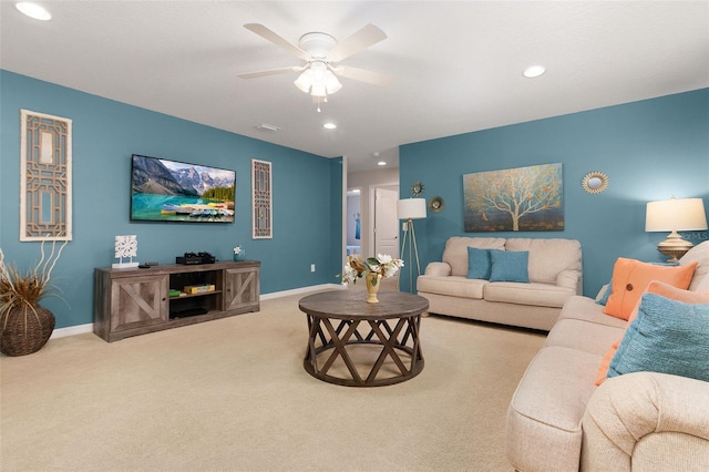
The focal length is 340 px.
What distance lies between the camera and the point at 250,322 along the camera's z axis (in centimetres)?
386

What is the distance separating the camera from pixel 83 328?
11.3 feet

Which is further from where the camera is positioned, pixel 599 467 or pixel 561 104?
pixel 561 104

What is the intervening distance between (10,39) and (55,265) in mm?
1913

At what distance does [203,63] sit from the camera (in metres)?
2.87

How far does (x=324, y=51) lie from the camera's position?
242 centimetres

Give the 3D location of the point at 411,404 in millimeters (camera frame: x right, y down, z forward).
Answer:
(332, 984, 2002)

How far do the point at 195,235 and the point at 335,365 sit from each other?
9.04 ft

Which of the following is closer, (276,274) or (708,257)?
(708,257)

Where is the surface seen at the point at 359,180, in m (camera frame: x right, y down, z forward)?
(0.11, -1.29, 7.92)

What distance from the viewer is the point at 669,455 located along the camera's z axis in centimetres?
90

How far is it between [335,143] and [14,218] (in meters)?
3.78

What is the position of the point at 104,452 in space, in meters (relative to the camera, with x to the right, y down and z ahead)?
(-1.14, 0.99, 1.56)

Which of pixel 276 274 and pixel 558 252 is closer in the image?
pixel 558 252

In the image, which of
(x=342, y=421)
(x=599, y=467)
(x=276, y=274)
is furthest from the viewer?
(x=276, y=274)

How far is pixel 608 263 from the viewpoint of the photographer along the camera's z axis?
3836mm

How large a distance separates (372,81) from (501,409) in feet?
7.43

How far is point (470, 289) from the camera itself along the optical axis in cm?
379

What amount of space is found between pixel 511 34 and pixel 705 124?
8.18 feet

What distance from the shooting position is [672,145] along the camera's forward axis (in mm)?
3490

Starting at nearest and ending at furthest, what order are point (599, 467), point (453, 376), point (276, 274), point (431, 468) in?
1. point (599, 467)
2. point (431, 468)
3. point (453, 376)
4. point (276, 274)

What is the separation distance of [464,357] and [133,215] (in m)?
3.66

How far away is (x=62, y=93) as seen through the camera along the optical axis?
3314 millimetres
